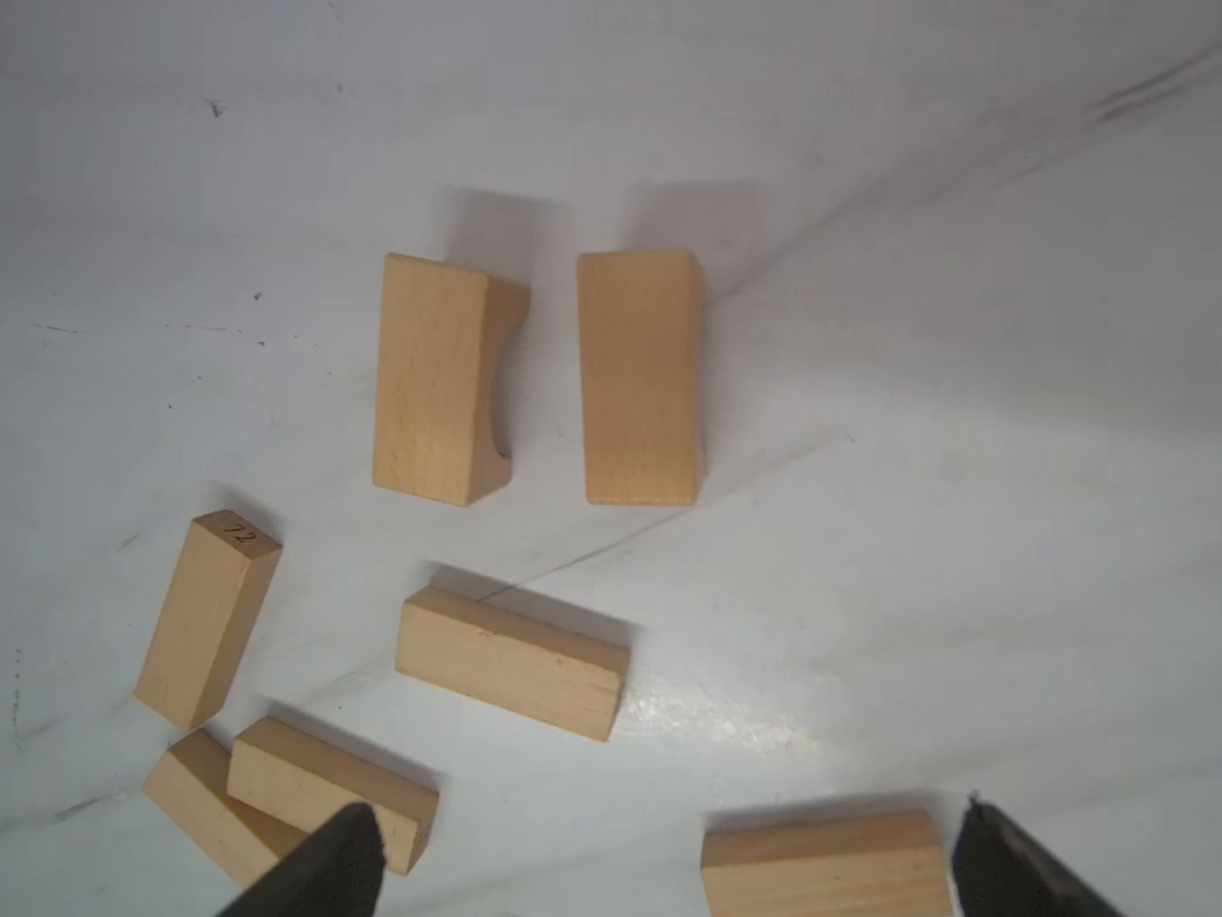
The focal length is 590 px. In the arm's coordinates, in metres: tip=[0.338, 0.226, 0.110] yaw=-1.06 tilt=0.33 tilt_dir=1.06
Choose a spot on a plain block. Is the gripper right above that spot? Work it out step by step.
Plain block: at (224, 570)
Going straight down, the gripper lands at: (713, 610)
Gap right in the picture ≈ -0.166 m
Gap up in the picture ≈ 0.008 m
Picture right, in the arm's axes = (cos(yaw), sin(yaw)) = (cos(-1.06), sin(-1.06)) = (0.489, -0.872)
Picture up, in the arm's axes = (-sin(yaw), cos(yaw)) = (0.872, 0.489)
Move = gap right × picture right + gap up × picture up = -0.166 × (0.489, -0.872) + 0.008 × (0.872, 0.489) = (-0.074, 0.149) m
Goal = tip + move = (0.338, 0.226) + (-0.074, 0.149) = (0.264, 0.375) m
Distance to move = √((-0.074)² + 0.149²) = 0.166 m
Lined up (within 0.02 m)? 0.166 ≥ 0.02, so no
